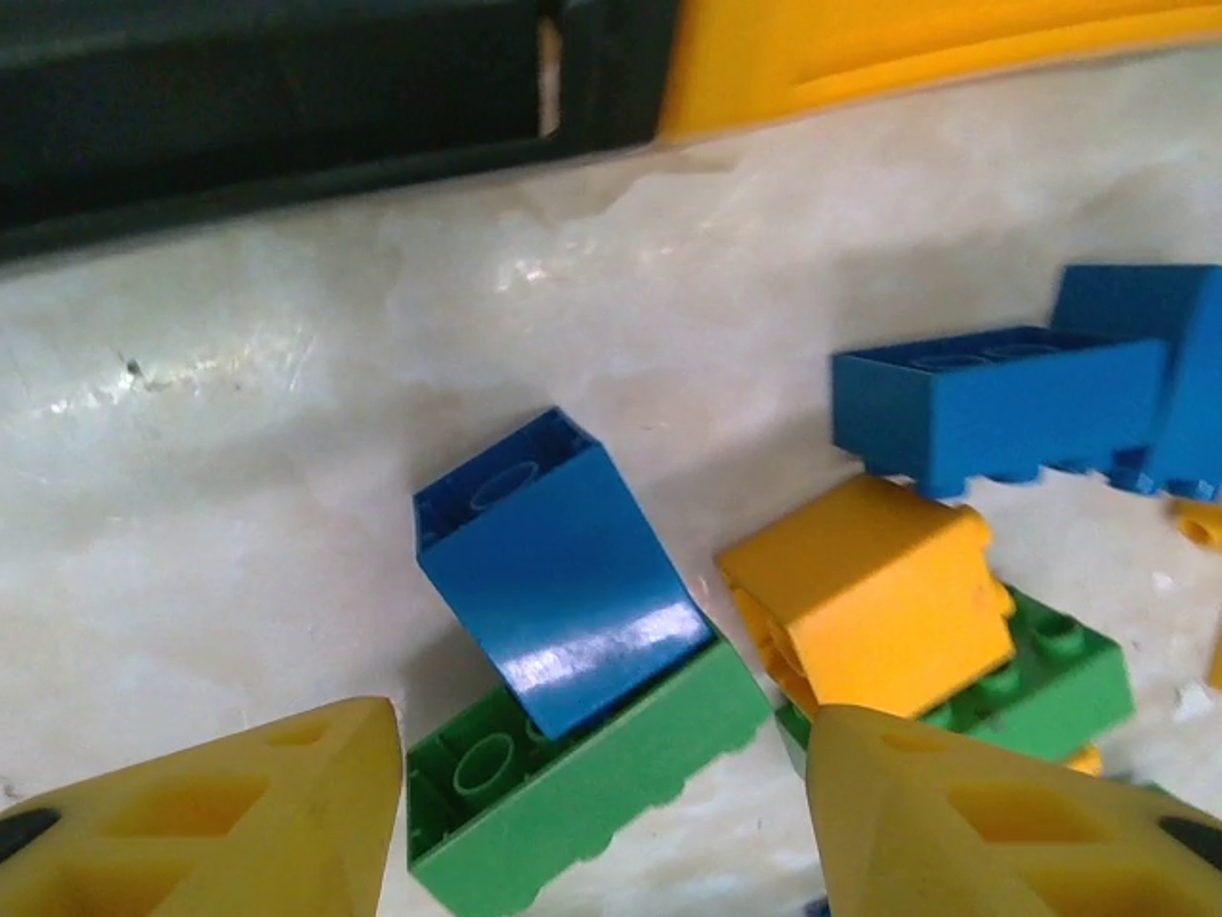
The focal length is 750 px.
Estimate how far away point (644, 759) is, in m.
0.125
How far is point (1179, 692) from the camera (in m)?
0.201
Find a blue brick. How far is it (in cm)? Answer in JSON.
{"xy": [1169, 304], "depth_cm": 13.6}
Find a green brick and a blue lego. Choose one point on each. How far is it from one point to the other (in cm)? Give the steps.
Green brick: pixel (506, 803), depth ≈ 12.1 cm
Blue lego: pixel (537, 543), depth ≈ 11.0 cm
Gap across the image ≈ 4.4 cm
Depth gap = 12.1 - 11.0 = 1.1 cm
Straight-line distance = √(gap across the image² + depth gap²) = √(4.4² + 1.1²) = 4.5 cm
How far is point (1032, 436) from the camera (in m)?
0.129
